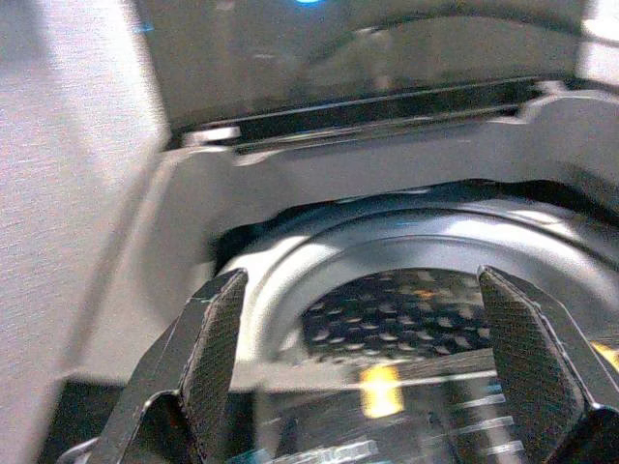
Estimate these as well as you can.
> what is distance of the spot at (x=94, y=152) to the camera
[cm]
45.4 cm
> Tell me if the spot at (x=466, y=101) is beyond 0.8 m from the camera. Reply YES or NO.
NO
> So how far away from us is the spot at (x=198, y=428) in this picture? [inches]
2.9 in
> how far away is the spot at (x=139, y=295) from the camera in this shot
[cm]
22.4 cm
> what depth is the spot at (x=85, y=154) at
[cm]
43.9 cm
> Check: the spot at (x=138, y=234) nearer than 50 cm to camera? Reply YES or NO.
YES
